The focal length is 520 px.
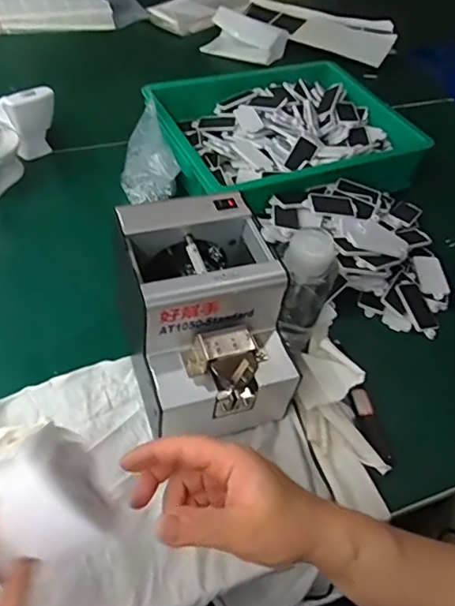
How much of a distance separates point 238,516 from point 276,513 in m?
0.03

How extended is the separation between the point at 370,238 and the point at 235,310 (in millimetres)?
236

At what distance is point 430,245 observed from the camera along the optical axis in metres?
0.66

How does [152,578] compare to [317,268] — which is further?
[317,268]

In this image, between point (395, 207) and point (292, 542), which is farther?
point (395, 207)

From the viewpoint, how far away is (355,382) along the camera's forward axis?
18.85 inches

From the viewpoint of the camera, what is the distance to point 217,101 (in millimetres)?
782

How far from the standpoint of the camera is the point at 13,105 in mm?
632

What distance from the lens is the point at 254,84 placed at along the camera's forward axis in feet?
2.61

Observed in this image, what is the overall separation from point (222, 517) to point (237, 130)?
555mm

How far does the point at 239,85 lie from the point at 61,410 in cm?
56.5

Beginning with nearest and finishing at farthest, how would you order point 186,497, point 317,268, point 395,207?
point 186,497
point 317,268
point 395,207

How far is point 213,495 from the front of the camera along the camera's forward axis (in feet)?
1.28

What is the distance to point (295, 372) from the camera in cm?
45.2

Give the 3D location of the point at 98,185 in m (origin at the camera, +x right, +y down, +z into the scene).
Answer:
(-0.178, -0.163, 0.696)

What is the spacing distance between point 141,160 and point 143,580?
1.585 feet

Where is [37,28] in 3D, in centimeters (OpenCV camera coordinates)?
(-36.2, -52.6, 94.0)

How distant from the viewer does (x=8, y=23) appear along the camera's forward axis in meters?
0.93

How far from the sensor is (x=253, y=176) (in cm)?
66.3

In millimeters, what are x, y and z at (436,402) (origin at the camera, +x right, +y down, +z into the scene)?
(208, 99, 534)

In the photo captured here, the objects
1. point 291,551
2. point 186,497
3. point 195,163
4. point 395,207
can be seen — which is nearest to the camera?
point 291,551

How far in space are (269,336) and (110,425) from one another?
167 millimetres

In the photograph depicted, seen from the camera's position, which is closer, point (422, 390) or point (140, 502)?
point (140, 502)
